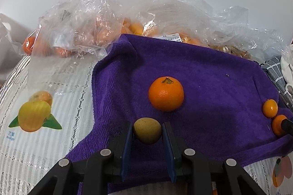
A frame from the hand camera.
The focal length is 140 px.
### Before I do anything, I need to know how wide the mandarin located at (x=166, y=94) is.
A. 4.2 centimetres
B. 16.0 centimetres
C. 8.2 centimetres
A

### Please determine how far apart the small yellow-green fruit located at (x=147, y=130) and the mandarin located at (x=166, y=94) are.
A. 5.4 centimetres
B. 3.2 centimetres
A

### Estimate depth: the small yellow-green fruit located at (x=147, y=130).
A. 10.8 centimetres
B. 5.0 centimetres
A

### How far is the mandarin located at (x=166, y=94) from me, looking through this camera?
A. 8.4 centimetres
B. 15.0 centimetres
B

